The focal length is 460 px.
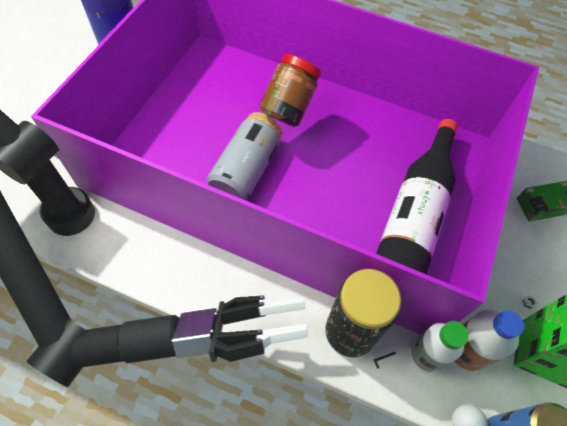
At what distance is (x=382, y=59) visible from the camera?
2.595 ft

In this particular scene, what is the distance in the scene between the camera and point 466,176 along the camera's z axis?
0.788 metres

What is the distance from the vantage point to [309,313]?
66.7 centimetres

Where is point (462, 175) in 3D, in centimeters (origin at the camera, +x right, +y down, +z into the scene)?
(30.7, -6.4, 78.9)

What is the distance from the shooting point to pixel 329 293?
674 millimetres

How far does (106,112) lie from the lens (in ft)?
2.446

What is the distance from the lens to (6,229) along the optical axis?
514mm

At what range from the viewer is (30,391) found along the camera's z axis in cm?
129.3

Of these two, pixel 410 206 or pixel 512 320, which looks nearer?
pixel 512 320

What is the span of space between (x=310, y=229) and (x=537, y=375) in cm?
38.7

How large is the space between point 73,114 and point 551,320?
2.313ft

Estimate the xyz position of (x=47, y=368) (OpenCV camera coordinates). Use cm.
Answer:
(-25.6, 16.8, 51.0)

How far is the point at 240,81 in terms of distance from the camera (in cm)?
87.6

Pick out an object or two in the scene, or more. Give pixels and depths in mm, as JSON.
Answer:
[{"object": "jar", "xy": [246, 156], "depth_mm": 710}, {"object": "ball", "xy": [469, 422], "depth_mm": 565}]

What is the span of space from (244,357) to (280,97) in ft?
1.254

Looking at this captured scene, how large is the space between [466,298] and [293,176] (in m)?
0.358

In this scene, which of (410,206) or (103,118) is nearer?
(410,206)

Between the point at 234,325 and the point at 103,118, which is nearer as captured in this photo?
the point at 234,325
